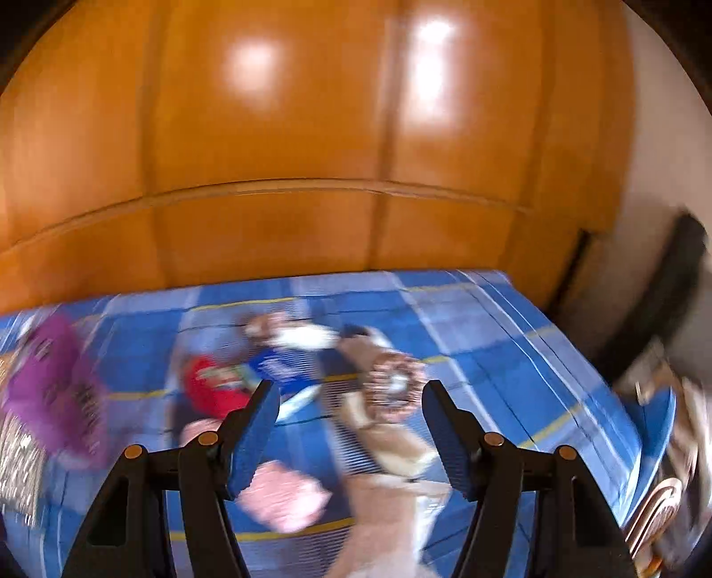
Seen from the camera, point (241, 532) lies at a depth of 6.0 inches.
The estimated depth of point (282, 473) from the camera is 7.0 inches.
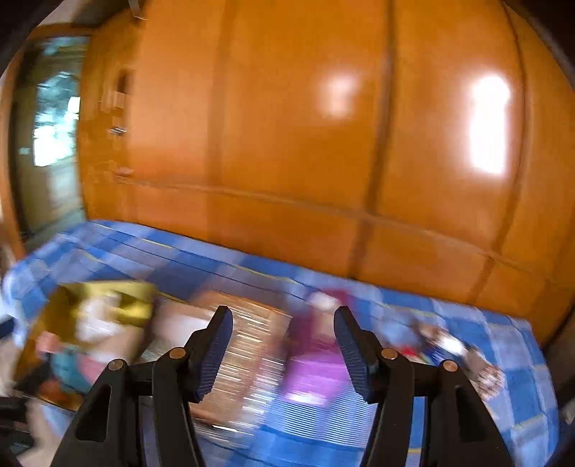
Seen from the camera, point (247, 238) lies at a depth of 22.7 inches.
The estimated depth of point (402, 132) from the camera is 13.8 inches.
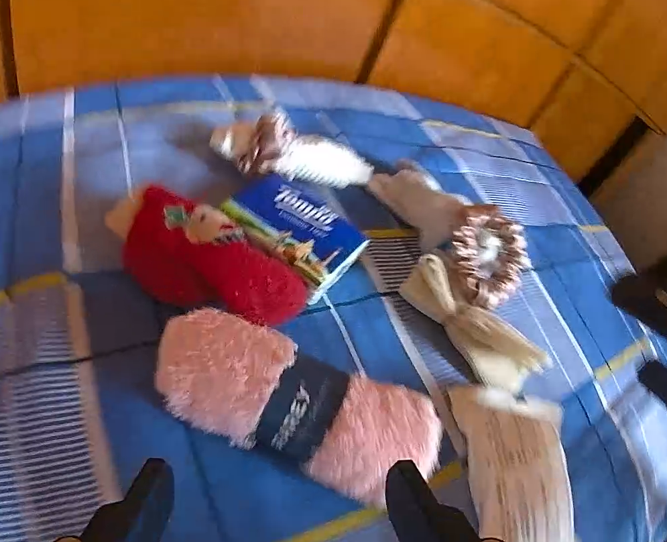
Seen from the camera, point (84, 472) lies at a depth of 5.2 inches.
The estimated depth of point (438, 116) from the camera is 18.4 inches.
